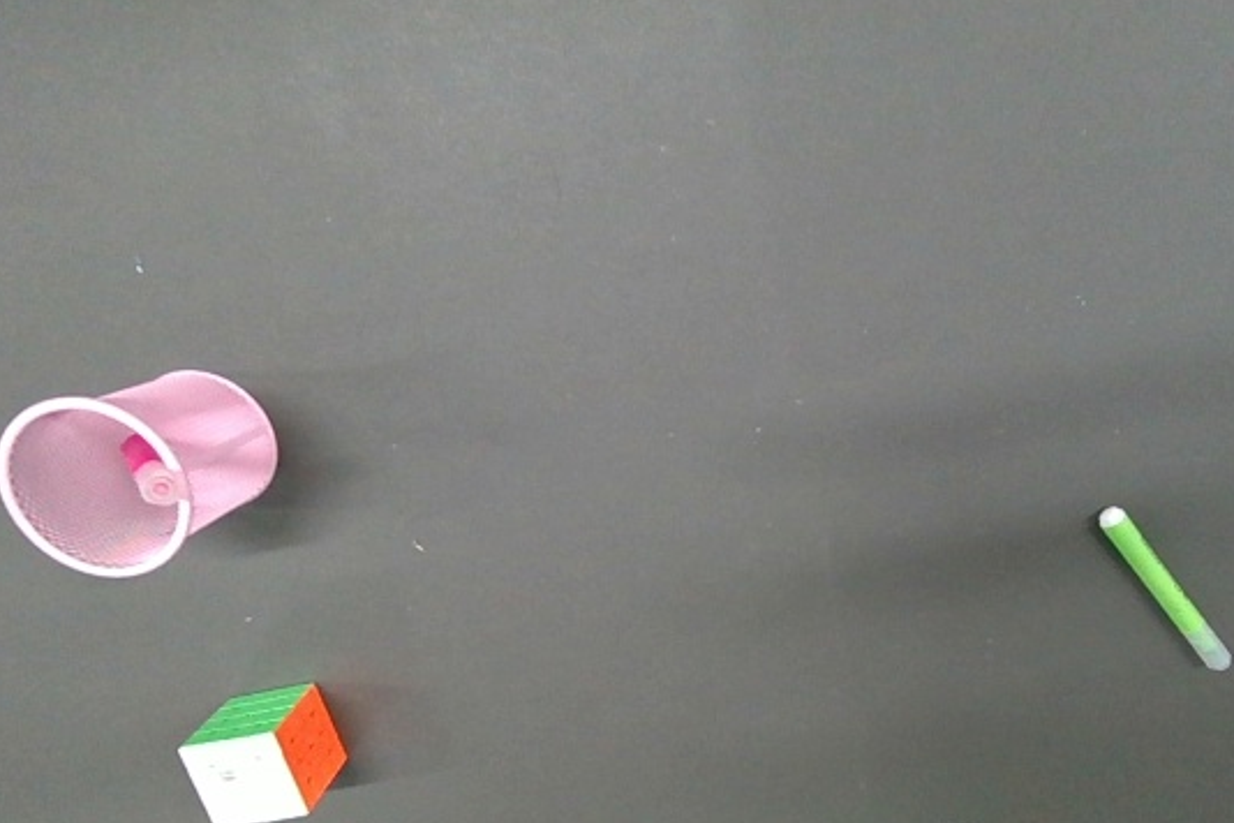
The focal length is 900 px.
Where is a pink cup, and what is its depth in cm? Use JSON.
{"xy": [75, 456], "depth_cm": 45.8}
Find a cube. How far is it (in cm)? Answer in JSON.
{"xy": [266, 754], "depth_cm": 52.2}
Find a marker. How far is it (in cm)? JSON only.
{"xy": [1119, 525], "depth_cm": 52.1}
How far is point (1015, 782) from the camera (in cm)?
60.1
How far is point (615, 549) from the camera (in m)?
0.54
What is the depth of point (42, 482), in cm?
44.1
